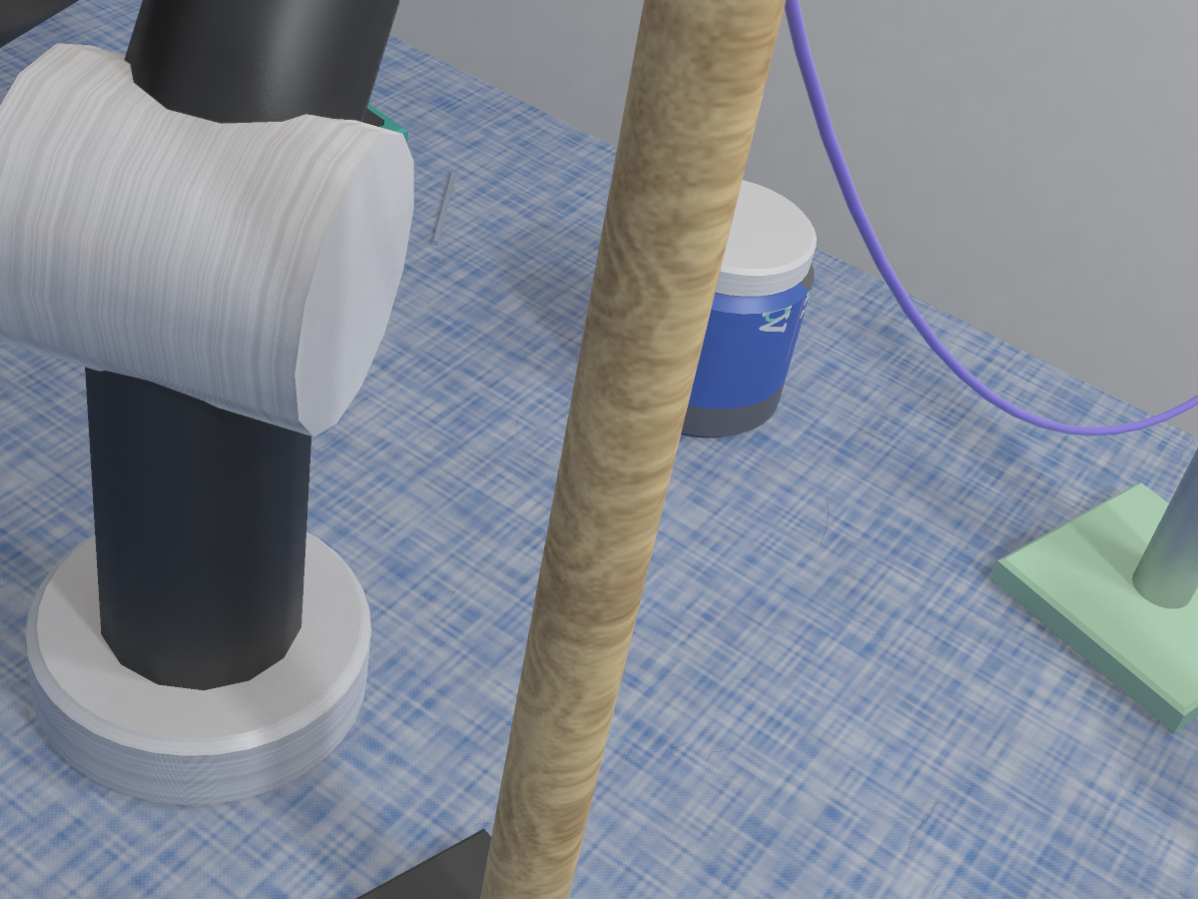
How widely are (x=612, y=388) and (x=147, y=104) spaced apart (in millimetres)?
189

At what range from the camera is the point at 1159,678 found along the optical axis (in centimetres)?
68.5

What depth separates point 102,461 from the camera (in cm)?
52.9

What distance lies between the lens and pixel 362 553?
0.691 m

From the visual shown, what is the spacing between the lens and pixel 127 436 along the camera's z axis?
51.1 cm

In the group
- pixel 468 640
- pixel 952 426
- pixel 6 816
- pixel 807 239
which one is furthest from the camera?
pixel 952 426

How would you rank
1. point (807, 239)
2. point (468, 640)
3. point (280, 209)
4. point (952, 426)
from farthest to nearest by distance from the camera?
point (952, 426), point (807, 239), point (468, 640), point (280, 209)

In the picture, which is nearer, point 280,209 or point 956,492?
point 280,209

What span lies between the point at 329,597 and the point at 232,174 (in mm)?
210

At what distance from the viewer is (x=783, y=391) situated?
0.816m

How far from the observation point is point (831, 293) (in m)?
0.887

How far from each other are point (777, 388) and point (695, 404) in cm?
4.3

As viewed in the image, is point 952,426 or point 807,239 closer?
point 807,239

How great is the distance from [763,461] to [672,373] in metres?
0.424

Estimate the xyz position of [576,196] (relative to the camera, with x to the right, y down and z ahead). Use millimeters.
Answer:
(-12, -139, 920)

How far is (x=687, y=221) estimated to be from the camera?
328 mm

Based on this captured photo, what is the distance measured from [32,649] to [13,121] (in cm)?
20.5

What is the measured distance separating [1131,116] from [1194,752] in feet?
1.660

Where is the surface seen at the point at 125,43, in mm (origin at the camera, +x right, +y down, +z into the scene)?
(-273, -234, 970)

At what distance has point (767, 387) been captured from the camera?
30.16 inches

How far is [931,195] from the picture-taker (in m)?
1.159

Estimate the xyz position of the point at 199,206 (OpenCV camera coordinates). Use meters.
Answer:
(-0.108, -0.066, 0.454)

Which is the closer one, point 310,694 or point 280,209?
point 280,209
